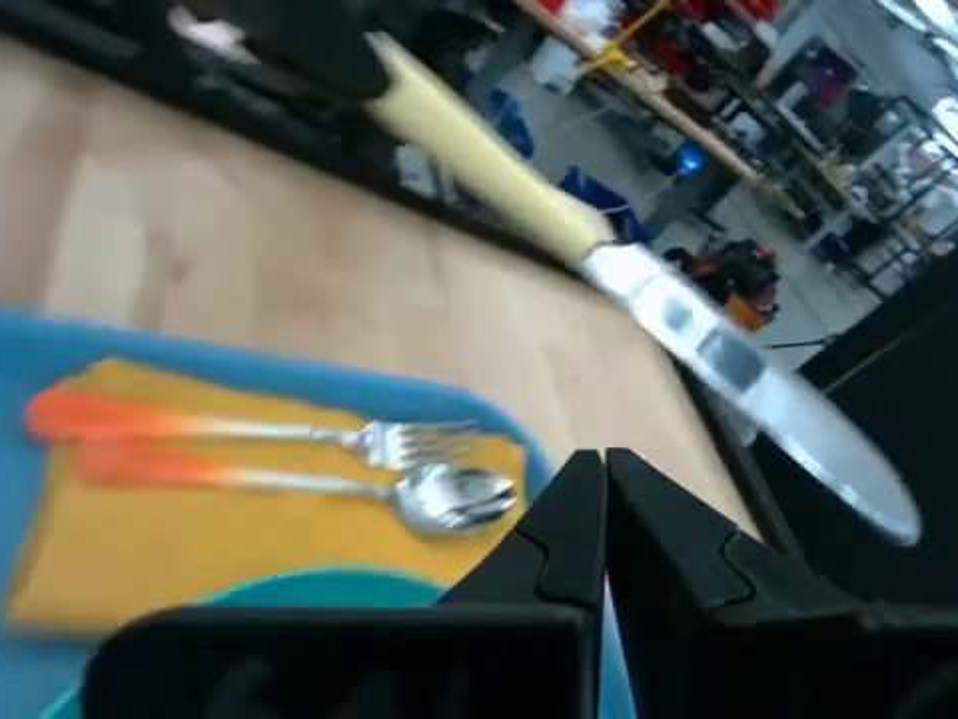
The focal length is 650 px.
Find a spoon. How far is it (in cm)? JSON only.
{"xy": [446, 500], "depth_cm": 32.7}
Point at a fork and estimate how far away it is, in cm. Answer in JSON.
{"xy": [74, 416], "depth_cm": 24.9}
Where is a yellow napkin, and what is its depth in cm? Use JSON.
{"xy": [136, 550], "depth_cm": 23.3}
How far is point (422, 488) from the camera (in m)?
0.327
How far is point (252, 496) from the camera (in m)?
0.279
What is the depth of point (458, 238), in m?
0.565
